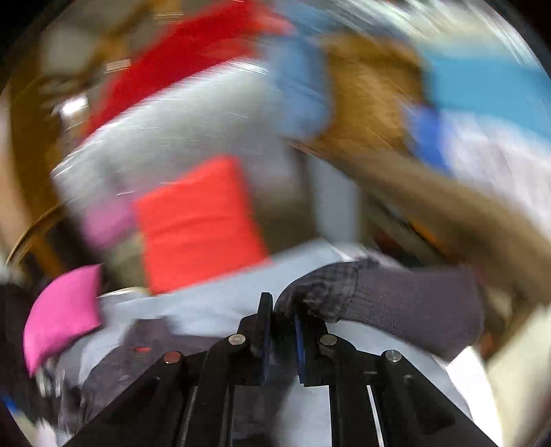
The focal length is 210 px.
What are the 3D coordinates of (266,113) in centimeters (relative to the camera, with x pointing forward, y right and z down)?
(52.3, -3.5, -36.1)

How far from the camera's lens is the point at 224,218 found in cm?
55.1

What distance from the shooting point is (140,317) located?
416 mm

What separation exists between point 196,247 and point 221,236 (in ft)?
0.242

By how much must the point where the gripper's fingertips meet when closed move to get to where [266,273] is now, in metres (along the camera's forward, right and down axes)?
(0.331, -0.028, 0.033)

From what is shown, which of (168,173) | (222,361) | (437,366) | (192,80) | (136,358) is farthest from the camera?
(168,173)

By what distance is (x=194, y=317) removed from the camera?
1.315 feet

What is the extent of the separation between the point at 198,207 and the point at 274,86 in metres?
0.397

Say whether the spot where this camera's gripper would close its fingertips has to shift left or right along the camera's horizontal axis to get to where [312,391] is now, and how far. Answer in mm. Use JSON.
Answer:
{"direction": "right", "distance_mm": 44}

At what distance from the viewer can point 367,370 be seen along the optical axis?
6.2 cm

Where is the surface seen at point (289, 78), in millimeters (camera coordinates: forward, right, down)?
(231, 14, -228)

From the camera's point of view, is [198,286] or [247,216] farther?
[247,216]

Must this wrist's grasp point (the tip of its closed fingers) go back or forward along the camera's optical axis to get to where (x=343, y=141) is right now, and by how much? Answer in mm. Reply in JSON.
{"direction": "forward", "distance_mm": 156}

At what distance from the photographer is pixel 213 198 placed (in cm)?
55.5

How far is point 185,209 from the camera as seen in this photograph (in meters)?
0.550

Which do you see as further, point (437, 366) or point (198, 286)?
point (198, 286)

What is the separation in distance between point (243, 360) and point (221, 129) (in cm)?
61.2

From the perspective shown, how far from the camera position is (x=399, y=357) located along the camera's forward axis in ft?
0.200

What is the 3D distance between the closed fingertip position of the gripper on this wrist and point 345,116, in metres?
0.263

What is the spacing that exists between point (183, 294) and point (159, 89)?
57.6cm

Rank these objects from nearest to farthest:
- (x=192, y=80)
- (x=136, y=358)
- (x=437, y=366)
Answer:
(x=437, y=366) → (x=136, y=358) → (x=192, y=80)

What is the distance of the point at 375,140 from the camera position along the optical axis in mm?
243

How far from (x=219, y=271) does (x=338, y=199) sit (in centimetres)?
50.3

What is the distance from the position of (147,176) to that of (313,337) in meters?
0.701

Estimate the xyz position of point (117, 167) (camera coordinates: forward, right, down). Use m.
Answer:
(0.520, -0.532, -0.245)

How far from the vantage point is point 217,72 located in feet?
1.406

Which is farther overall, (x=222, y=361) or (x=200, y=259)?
(x=200, y=259)
